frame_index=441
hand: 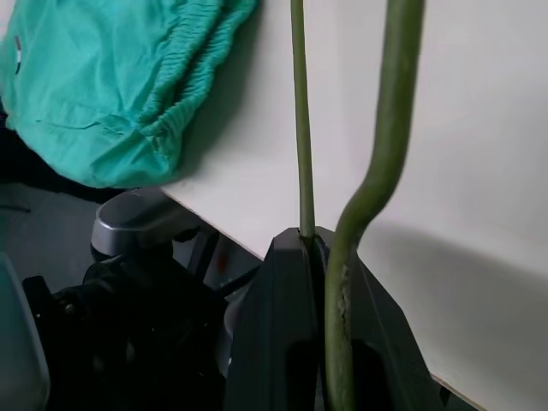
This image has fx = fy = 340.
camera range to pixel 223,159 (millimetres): 177
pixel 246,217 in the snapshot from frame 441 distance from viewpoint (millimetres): 170
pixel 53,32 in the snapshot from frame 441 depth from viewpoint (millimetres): 251
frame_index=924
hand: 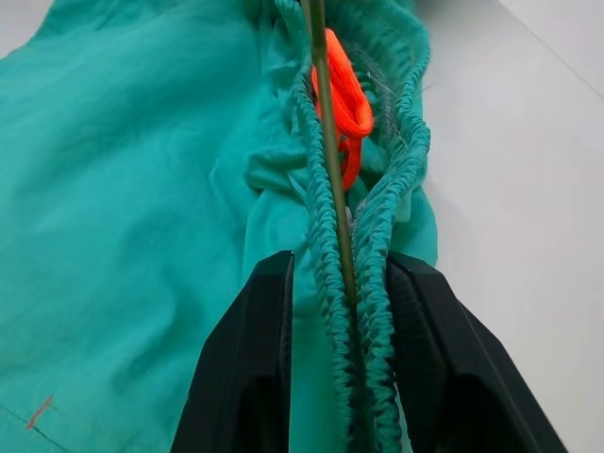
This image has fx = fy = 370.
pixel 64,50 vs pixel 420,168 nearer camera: pixel 420,168
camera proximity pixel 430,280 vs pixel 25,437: pixel 430,280
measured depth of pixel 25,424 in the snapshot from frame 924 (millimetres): 111
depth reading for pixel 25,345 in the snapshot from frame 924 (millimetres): 120
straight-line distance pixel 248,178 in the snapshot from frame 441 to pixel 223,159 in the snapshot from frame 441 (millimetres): 20
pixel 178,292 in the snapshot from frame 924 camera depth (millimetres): 135
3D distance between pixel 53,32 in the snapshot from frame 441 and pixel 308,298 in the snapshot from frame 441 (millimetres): 293
